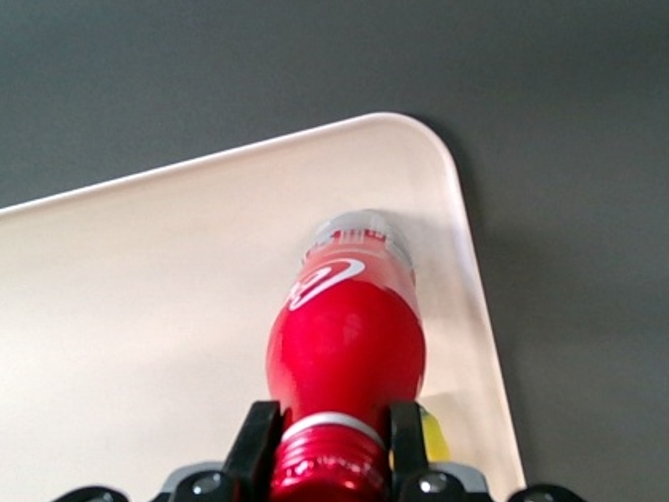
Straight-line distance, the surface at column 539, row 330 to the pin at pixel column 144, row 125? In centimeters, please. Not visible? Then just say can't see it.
can't see it
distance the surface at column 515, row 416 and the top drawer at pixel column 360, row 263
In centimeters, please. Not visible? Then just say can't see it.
can't see it
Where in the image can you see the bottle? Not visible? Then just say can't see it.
column 343, row 345
